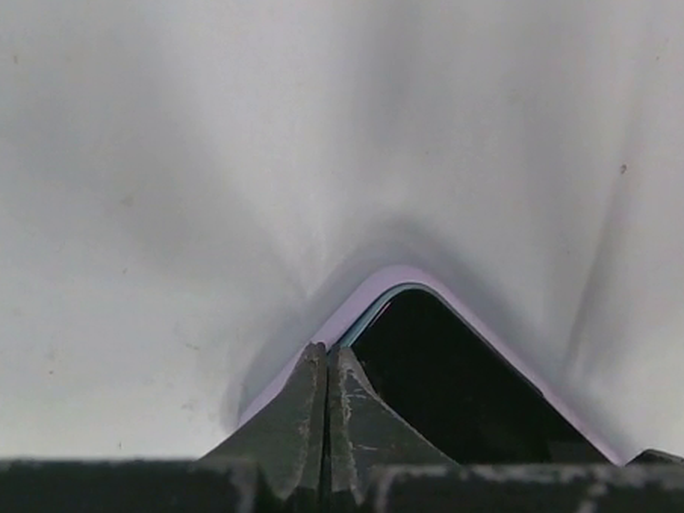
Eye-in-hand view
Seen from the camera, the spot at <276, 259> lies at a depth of 6.2 inches.
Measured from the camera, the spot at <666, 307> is 8.0 inches away.
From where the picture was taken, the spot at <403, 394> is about 6.4 inches away.
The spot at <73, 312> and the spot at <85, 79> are 2.2 inches apart.
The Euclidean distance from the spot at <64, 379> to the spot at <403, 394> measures 3.5 inches.
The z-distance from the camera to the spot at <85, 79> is 5.3 inches.
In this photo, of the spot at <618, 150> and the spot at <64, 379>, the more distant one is the spot at <618, 150>.
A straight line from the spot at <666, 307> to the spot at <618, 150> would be 2.4 inches long.
